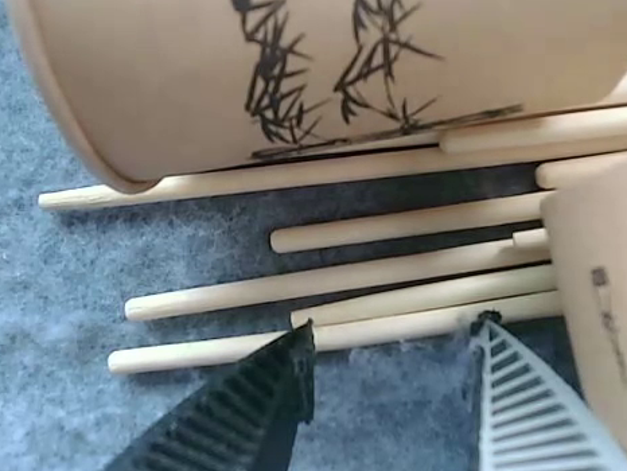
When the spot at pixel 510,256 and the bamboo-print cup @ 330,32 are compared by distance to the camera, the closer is the bamboo-print cup @ 330,32.
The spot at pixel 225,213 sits 15 centimeters from the camera.
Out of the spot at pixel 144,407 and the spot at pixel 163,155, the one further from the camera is the spot at pixel 144,407.
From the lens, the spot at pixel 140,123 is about 9 centimeters away.
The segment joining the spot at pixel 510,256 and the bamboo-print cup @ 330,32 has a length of 7 centimeters.
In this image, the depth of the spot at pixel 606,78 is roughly 10 centimeters.
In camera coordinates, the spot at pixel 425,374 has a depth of 13 centimeters.
